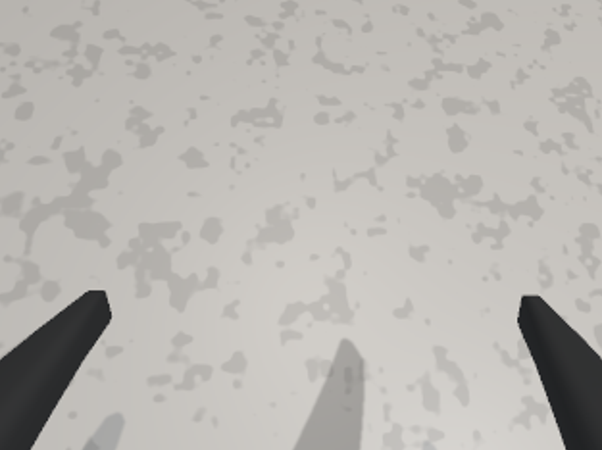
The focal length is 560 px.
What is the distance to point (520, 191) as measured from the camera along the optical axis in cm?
20.8

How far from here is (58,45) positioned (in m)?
0.219

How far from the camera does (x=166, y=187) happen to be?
7.77 inches

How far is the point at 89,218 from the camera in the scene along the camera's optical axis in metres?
0.191

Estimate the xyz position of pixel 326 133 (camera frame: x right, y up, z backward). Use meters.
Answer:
(0.010, 0.035, -0.212)

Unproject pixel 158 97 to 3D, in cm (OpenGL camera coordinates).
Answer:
(-5.2, 4.8, -21.3)

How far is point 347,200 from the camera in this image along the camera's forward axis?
0.200m

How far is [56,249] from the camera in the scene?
186mm

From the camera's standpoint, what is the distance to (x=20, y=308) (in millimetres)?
177

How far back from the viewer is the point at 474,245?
0.646ft

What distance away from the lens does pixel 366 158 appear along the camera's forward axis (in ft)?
0.684

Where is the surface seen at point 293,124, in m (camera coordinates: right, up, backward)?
(-0.003, 0.039, -0.212)
